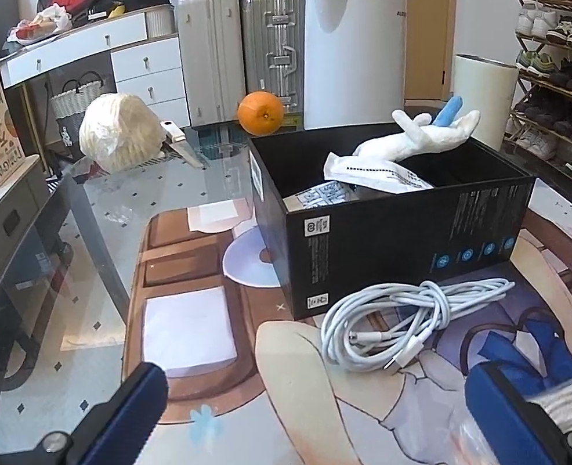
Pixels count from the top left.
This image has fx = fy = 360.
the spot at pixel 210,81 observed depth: 160.9 cm
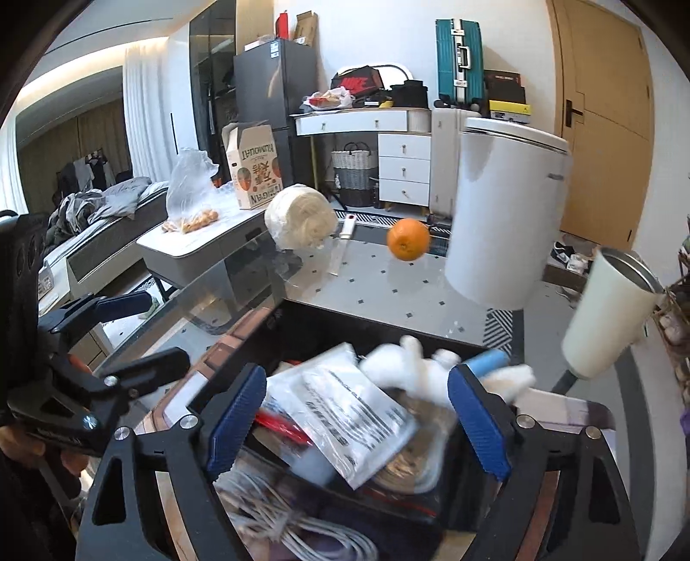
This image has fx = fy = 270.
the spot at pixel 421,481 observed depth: 14.2 cm
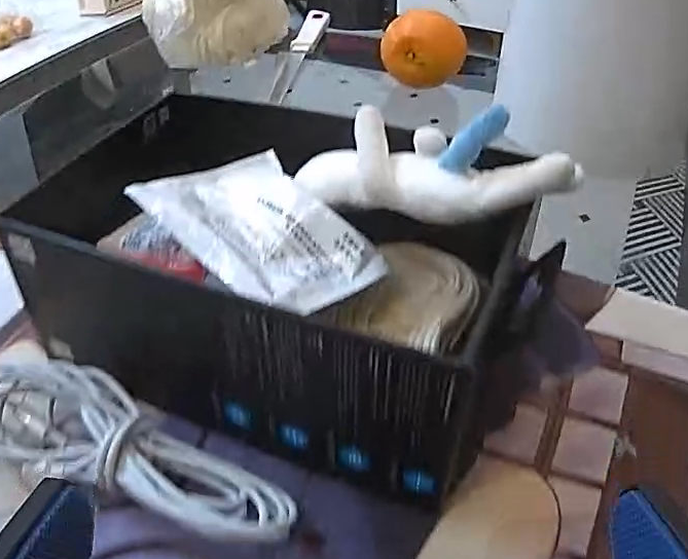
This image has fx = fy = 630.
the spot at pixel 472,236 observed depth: 26.3 cm
